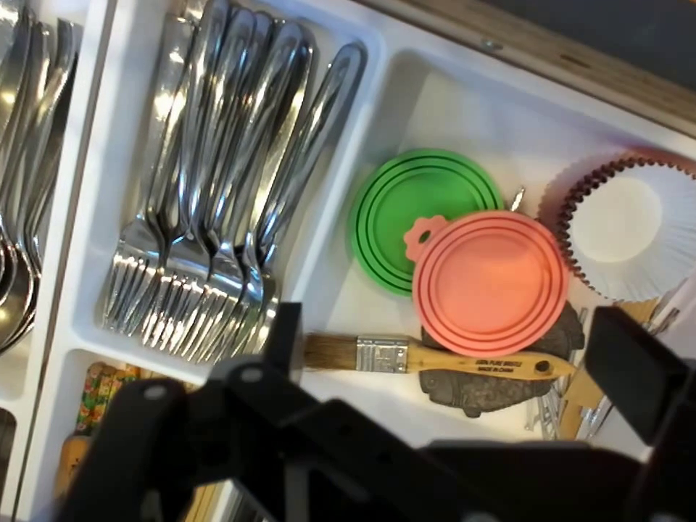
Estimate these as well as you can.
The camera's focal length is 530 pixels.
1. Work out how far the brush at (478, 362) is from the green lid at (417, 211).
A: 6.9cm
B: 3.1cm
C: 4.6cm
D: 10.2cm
D: 10.2cm
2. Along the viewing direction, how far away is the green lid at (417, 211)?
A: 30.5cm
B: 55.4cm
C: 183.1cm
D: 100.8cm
A: 30.5cm
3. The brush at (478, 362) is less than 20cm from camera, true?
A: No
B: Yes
A: No
